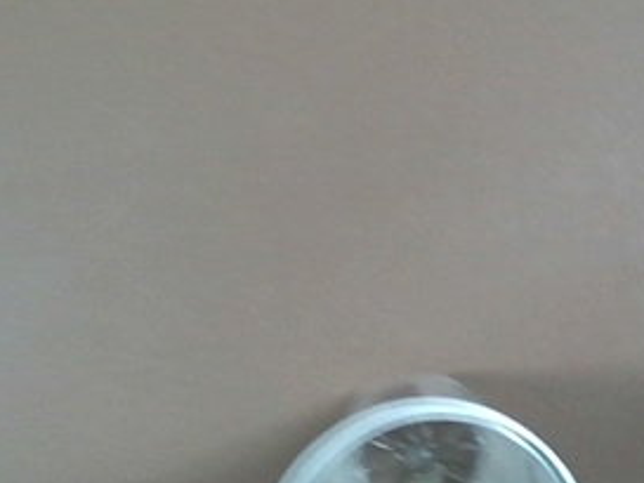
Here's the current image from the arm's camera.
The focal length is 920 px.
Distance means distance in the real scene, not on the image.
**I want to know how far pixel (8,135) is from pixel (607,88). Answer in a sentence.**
The real-world distance between pixel (8,135) and pixel (607,88) is approximately 27.9 cm.

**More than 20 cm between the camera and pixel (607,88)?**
Yes.

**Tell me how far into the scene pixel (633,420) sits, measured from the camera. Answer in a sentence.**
Along the camera's viewing axis, pixel (633,420) is 40.3 cm out.

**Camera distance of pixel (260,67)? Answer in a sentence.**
The camera is separated from pixel (260,67) by 43.5 cm.

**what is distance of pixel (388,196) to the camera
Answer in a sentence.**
The estimated depth of pixel (388,196) from the camera is 42.4 cm.

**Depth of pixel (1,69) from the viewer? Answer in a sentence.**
Seen from the camera, pixel (1,69) lies at a depth of 44.5 cm.

